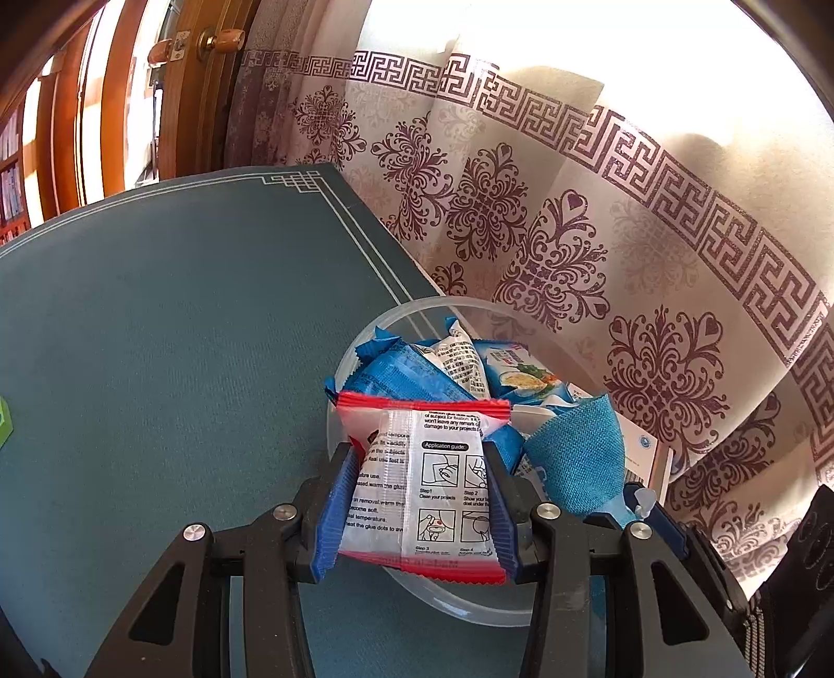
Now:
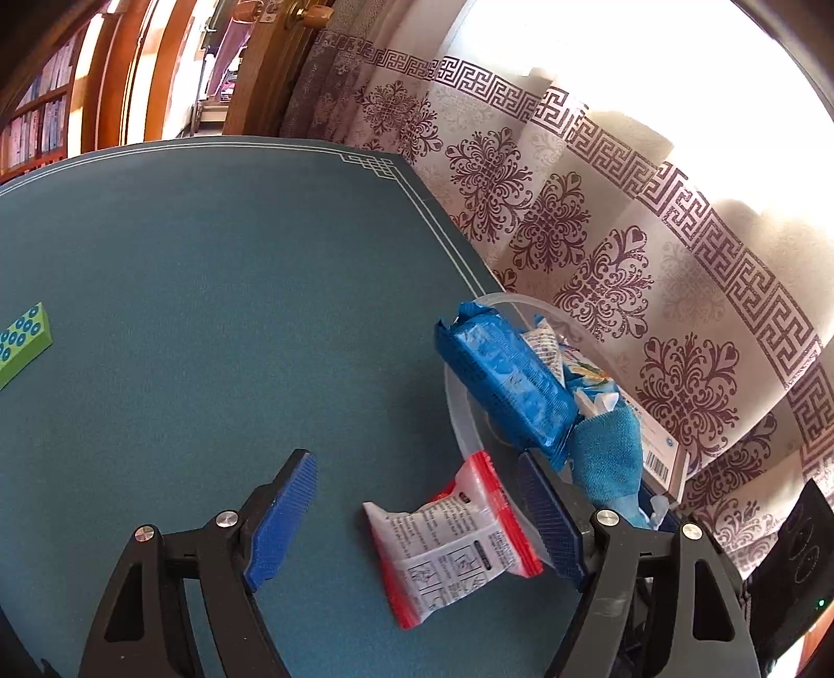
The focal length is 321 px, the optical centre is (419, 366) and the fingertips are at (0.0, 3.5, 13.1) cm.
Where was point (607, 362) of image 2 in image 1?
[566, 353]
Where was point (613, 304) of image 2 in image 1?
[563, 286]
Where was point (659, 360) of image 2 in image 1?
[627, 343]
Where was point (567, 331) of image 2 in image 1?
[515, 326]
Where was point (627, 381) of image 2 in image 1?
[593, 371]
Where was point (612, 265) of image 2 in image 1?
[551, 241]
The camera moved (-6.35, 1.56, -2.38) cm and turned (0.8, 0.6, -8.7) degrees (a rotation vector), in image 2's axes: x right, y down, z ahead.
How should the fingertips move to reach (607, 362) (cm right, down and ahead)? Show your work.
In image 1: (566, 353)
Lens distortion: too large to triangulate
Estimated depth ≈ 28.5 cm
Right of the camera ≈ 19.0 cm
Down from the camera ≈ -0.4 cm
From the fingertips = (right, down, depth) - fingertips = (19.0, -0.4, 28.5) - (0.0, 3.5, 13.1) = (19.0, -3.9, 15.4) cm
Would closing now pinch that exact spot? no
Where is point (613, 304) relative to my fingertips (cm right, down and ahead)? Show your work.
In image 1: (563, 286)
Lens distortion: too large to triangulate
Estimated depth ≈ 26.7 cm
Right of the camera ≈ 18.9 cm
Down from the camera ≈ -6.0 cm
From the fingertips = (right, down, depth) - fingertips = (18.9, -6.0, 26.7) - (0.0, 3.5, 13.1) = (18.9, -9.5, 13.6) cm
Would closing now pinch that exact spot? no
